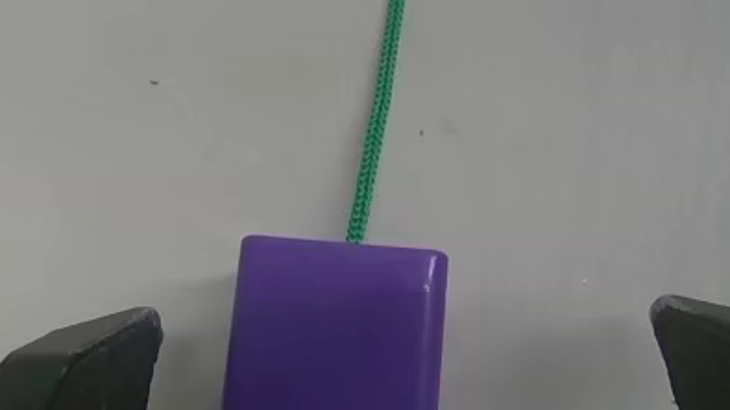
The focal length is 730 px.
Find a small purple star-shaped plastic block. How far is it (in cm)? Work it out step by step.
Pixel: (335, 322)
Endpoints: (230, 342), (440, 360)
Apparent size = sqrt((440 - 230)^2 + (360 - 342)^2) = 211 px
Real size: about 2.7 cm
Depth = focal length * real size / apparent size = 730 * 2.7 / 211 = 9.3 cm
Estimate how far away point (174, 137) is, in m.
0.126
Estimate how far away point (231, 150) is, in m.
0.125
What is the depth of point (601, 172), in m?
0.117
